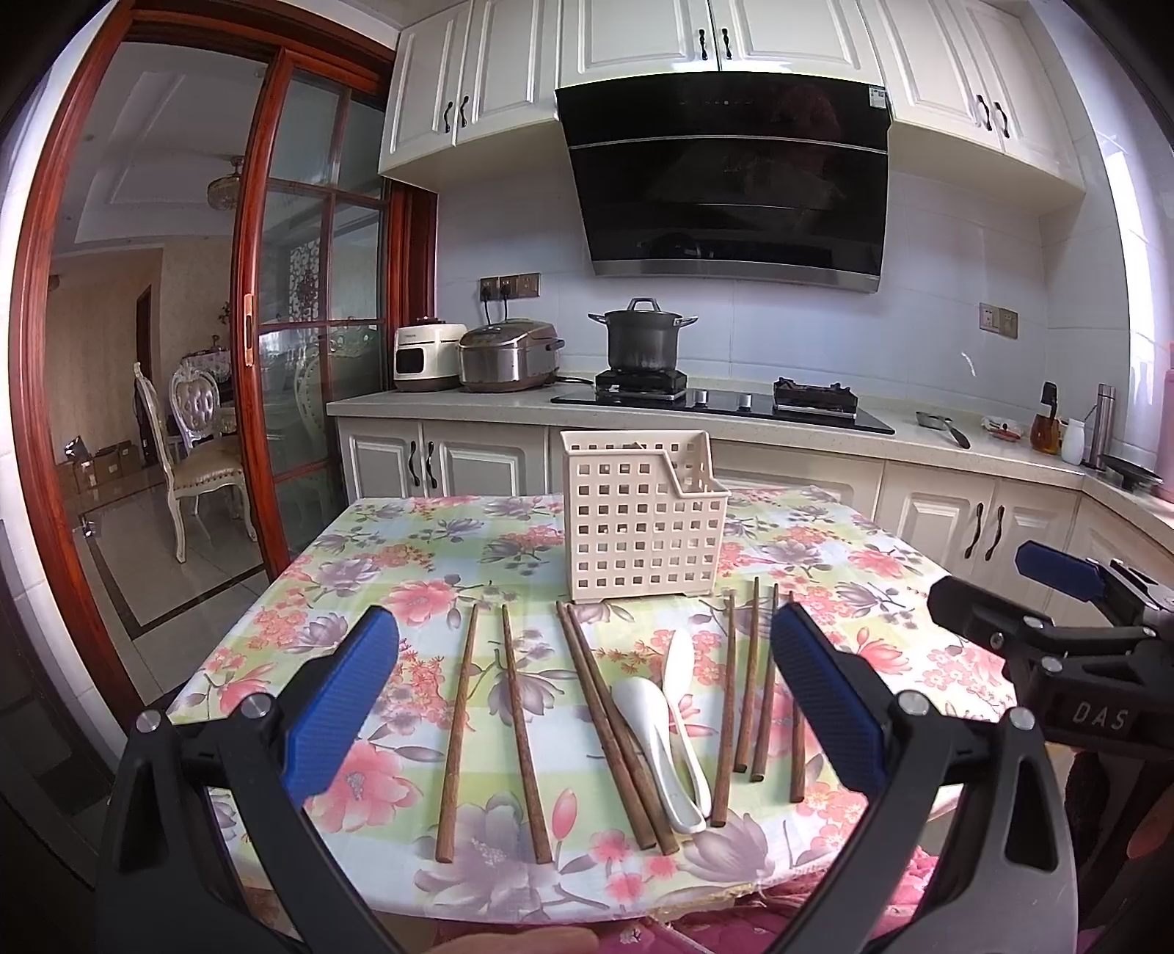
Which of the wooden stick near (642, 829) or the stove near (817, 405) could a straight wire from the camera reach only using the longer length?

The stove.

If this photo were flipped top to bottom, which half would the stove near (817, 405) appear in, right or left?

Right.

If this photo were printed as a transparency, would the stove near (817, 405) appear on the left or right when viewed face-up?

Right.

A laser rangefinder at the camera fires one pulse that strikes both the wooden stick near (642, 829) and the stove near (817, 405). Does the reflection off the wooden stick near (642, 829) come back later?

No.

